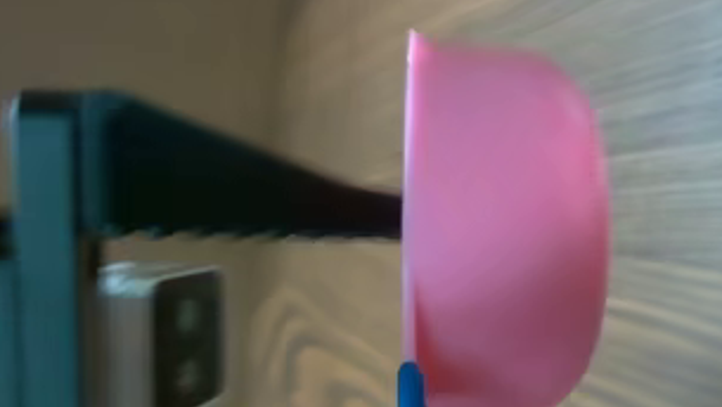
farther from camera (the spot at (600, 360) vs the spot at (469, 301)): the spot at (600, 360)
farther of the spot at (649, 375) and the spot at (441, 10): the spot at (441, 10)
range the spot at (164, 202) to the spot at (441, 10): 14.3 inches
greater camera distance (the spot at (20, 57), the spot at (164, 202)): the spot at (20, 57)
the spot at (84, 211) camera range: 4.6 inches
